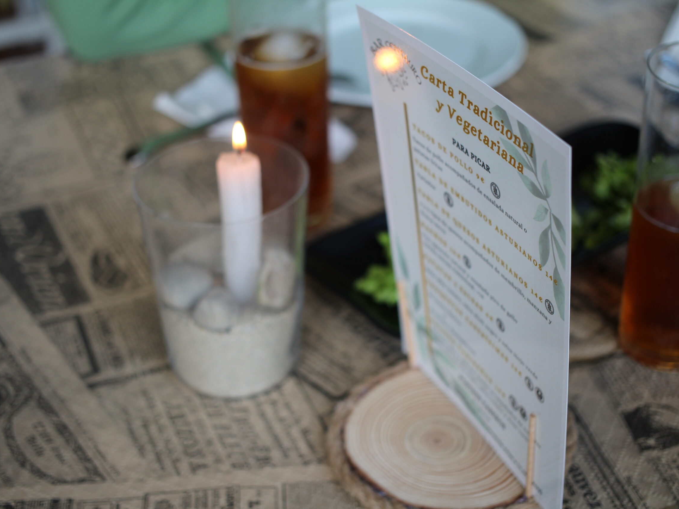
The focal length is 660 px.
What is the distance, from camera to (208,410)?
0.53 metres

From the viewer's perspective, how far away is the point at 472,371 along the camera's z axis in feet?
1.51

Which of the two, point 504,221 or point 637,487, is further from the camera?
point 637,487

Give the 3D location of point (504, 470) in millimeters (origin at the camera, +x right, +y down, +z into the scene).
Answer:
(113, 149, 454)

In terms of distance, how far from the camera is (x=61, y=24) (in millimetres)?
1170

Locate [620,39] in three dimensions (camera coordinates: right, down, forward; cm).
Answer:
(43, -33, 101)

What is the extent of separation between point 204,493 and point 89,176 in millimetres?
466

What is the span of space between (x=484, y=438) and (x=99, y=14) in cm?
101

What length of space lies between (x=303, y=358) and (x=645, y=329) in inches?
10.9

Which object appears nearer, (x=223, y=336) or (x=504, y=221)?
(x=504, y=221)

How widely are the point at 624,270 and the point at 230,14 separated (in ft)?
1.48

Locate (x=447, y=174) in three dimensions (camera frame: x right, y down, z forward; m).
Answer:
(0.06, -0.05, 0.39)

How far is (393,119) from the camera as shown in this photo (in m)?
0.43

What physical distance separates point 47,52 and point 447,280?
1974 millimetres

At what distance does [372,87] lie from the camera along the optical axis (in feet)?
1.41

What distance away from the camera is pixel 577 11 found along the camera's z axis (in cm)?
110

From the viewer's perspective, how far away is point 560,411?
1.23 ft

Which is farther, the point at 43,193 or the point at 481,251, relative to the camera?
the point at 43,193

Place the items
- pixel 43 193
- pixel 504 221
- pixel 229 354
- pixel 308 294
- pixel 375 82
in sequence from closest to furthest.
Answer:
pixel 504 221 → pixel 375 82 → pixel 229 354 → pixel 308 294 → pixel 43 193

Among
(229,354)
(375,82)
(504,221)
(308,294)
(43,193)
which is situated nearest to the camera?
(504,221)

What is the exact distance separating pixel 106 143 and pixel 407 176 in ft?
1.76

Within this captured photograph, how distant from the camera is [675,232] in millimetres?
453

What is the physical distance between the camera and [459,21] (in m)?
0.97
